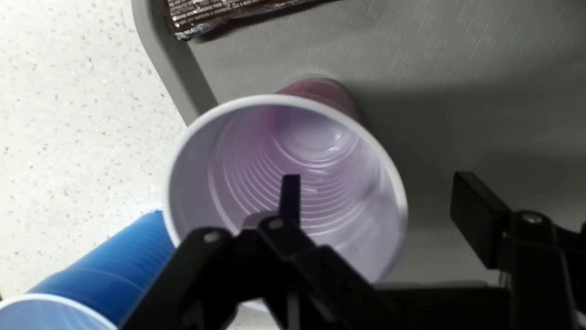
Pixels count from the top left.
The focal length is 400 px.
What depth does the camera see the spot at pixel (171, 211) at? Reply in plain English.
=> The distance from the camera to the spot at pixel (171, 211) is 161 millimetres.
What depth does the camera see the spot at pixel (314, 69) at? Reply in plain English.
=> The distance from the camera to the spot at pixel (314, 69) is 244 millimetres.
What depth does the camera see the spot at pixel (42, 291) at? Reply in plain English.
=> The distance from the camera to the spot at pixel (42, 291) is 194 millimetres.
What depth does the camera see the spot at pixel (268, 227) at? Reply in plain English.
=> The distance from the camera to the spot at pixel (268, 227) is 121 millimetres.
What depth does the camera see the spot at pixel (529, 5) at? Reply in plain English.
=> The distance from the camera to the spot at pixel (529, 5) is 213 millimetres.
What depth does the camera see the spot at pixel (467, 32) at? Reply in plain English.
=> The distance from the camera to the spot at pixel (467, 32) is 223 millimetres.
